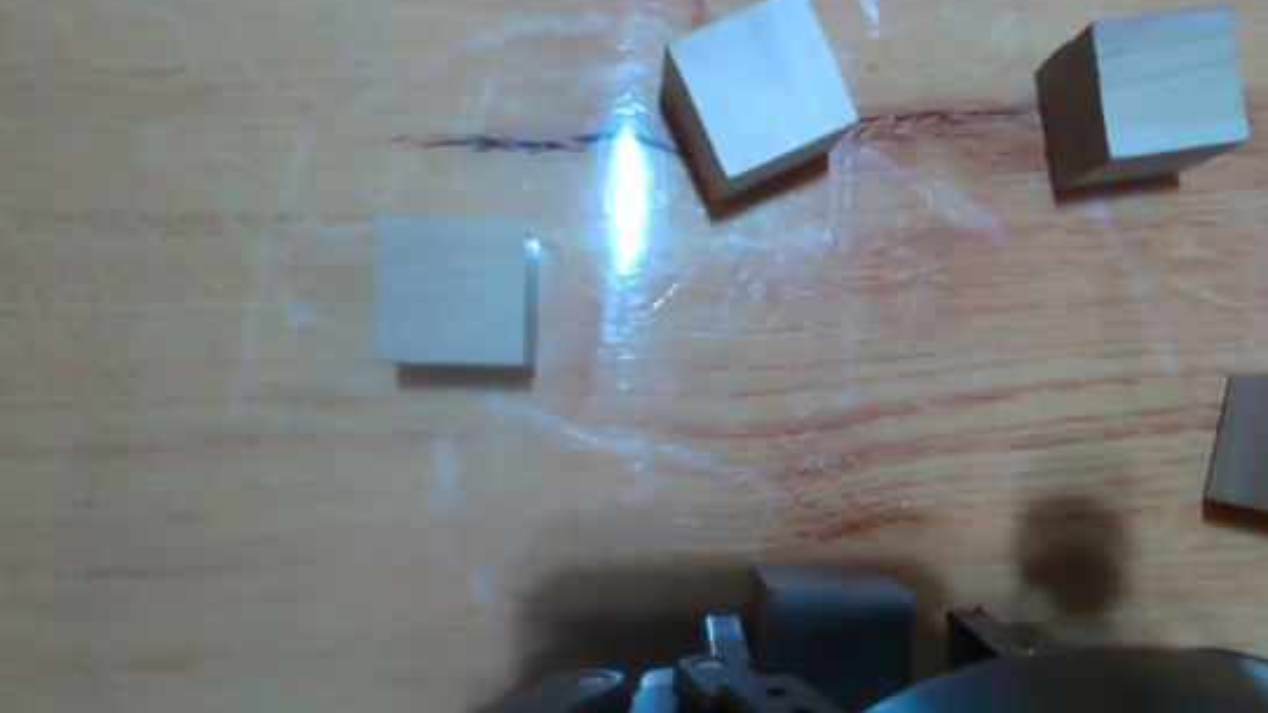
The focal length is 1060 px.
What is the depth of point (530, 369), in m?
0.241
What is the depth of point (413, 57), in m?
0.239
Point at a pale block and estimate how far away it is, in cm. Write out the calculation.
Location: (458, 266)
Endpoints: (376, 293), (535, 293)
Apparent size = 535 − 376 = 159 px
Physical size ≈ 3.1 cm
Depth = focal length × physical size / apparent size = 1060 × 3.1 / 159 = 20.7 cm
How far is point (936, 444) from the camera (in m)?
0.246
